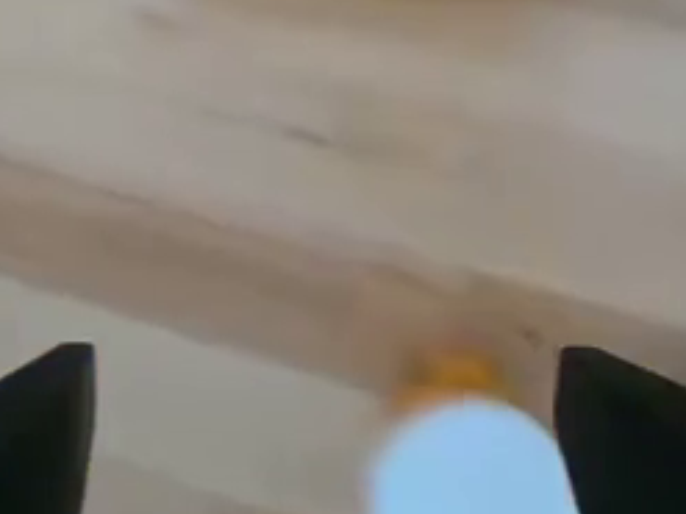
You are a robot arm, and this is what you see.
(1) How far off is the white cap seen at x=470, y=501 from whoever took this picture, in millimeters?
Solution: about 199 mm
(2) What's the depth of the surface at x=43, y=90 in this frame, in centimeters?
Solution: about 26.1 cm
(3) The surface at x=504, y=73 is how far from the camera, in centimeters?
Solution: about 25.2 cm
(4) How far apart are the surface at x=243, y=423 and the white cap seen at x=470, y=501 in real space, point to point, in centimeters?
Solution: about 9.1 cm
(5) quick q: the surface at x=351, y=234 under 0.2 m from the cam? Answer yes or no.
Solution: no
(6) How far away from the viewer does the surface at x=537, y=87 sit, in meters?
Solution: about 0.252 m
